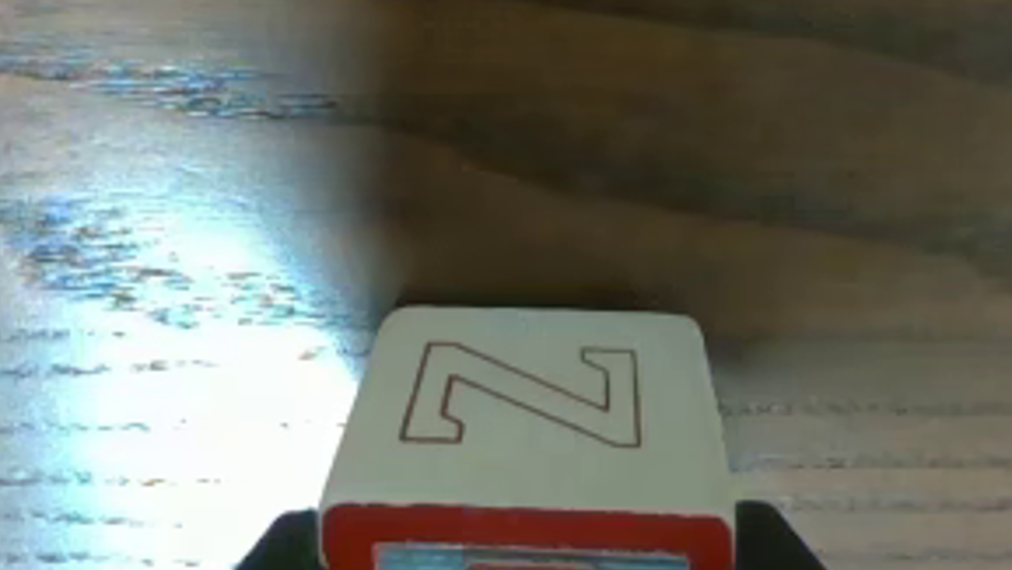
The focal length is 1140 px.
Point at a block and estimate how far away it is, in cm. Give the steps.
Position in the image: (530, 498)
Endpoints: (323, 558), (729, 563)
Apparent size = √((729 − 323)² + (563 − 558)²) = 406 px
Physical size ≈ 2.9 cm
Depth = focal length × physical size / apparent size = 1140 × 2.9 / 406 = 8.1 cm
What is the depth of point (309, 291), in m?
0.110
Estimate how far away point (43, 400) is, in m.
0.113
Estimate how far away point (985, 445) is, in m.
0.116
